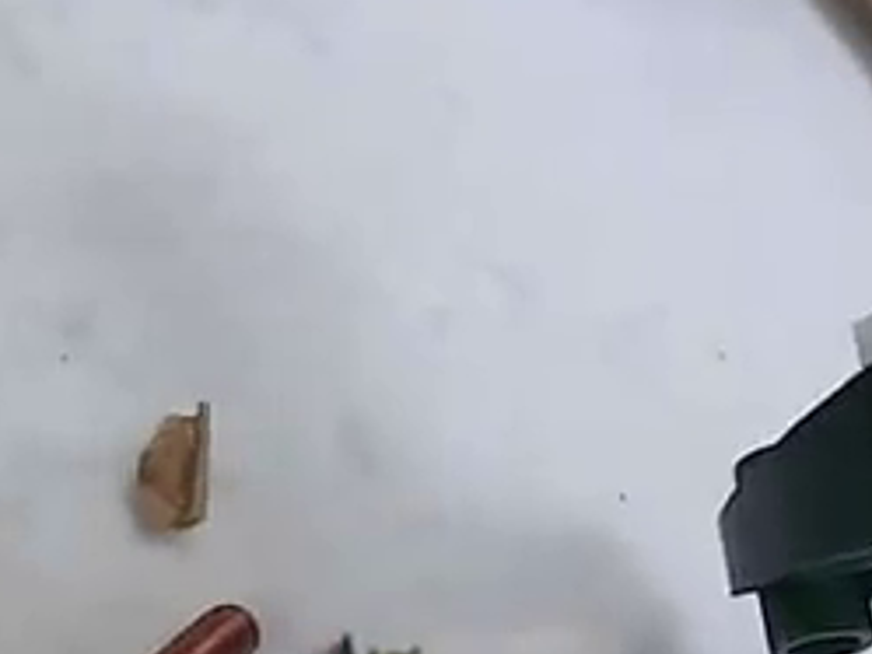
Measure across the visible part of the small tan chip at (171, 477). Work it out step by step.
Actual size ≈ 2.0 cm
Edges: (171, 414), (171, 533)
Apparent size = 533 - 414 = 119 px
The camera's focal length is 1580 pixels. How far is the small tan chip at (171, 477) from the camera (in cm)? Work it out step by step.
Depth = focal length × actual size / apparent size = 1580 × 2.0 / 119 = 26.6 cm
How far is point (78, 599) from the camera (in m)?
0.248
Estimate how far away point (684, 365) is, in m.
0.354
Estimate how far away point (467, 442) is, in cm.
30.8
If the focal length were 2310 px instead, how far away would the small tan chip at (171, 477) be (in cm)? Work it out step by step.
Depth = focal length × actual size / apparent size = 2310 × 2.0 / 119 = 38.8 cm
